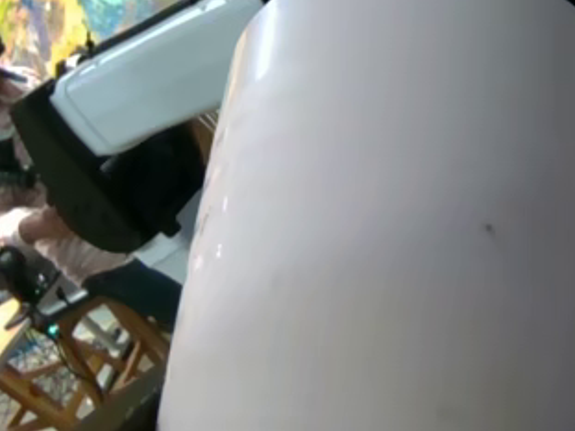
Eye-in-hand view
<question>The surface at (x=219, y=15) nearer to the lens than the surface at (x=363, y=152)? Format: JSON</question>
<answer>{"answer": false}</answer>
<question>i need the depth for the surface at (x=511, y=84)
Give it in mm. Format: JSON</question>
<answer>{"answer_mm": 78}</answer>
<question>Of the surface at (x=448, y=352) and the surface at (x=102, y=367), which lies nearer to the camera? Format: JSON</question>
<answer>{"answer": "surface at (x=448, y=352)"}</answer>
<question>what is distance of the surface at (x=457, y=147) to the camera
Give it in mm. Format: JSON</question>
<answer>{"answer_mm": 74}</answer>
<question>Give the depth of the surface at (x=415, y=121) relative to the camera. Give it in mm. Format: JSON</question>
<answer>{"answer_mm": 75}</answer>
